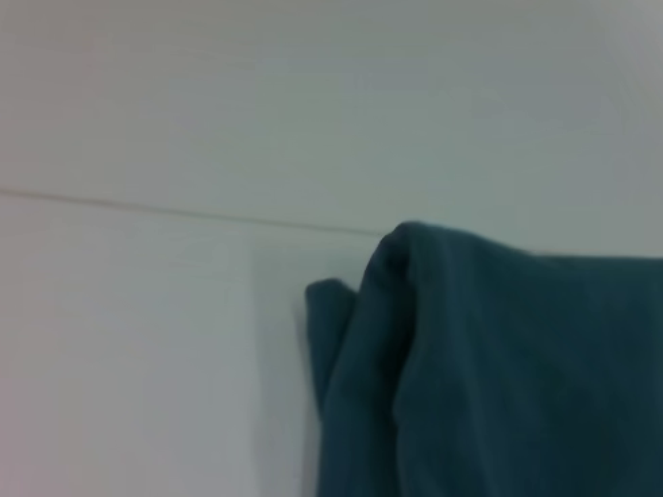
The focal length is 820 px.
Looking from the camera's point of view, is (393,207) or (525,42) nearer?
(393,207)

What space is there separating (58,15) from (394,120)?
0.17 metres

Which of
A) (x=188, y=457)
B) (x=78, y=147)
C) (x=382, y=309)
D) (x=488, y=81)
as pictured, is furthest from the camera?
(x=488, y=81)

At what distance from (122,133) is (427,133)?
0.15 meters

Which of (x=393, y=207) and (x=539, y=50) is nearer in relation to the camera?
(x=393, y=207)

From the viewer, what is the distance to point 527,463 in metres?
0.26

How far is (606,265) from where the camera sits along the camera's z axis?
318 mm

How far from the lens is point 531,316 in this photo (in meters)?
0.29

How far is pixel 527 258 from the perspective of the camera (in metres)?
0.30

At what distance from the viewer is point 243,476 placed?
9.27 inches

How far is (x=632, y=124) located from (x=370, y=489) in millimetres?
314

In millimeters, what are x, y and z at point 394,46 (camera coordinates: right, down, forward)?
(35, -112, 463)

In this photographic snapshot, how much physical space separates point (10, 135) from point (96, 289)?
0.09 metres

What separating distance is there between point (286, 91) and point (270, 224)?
10.2 centimetres

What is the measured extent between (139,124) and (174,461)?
0.537ft

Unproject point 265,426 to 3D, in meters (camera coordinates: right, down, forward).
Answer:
(-0.020, 0.054, 0.250)

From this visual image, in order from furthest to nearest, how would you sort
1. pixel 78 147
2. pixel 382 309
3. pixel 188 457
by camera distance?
1. pixel 78 147
2. pixel 382 309
3. pixel 188 457

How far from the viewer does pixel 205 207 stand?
12.53 inches

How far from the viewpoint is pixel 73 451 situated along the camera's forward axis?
0.745ft

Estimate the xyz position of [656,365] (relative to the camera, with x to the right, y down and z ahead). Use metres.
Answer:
(0.119, 0.043, 0.302)

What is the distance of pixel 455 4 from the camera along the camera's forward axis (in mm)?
532

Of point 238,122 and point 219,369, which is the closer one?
point 219,369

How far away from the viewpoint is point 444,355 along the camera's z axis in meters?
0.25
